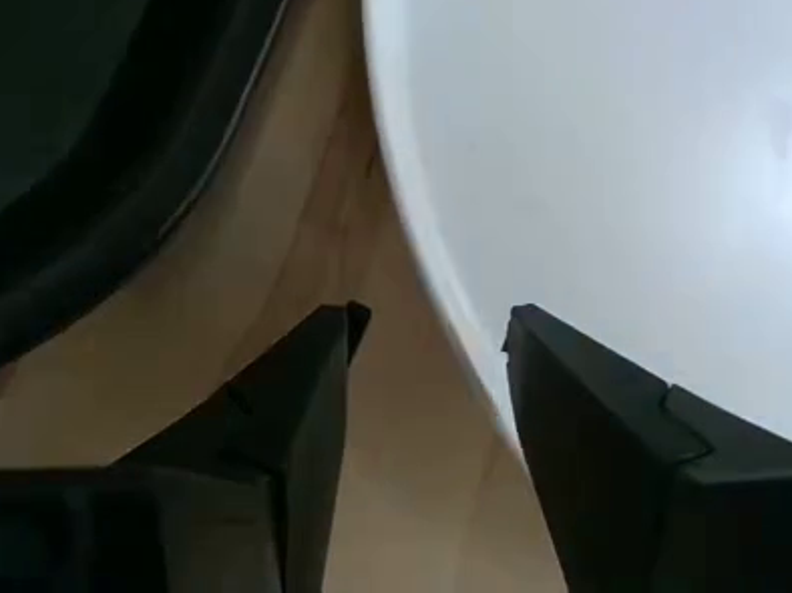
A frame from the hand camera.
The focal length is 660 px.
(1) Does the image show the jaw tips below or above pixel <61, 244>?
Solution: below
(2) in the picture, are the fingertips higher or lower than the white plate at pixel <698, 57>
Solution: lower
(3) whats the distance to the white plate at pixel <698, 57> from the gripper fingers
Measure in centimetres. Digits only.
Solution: 12.6
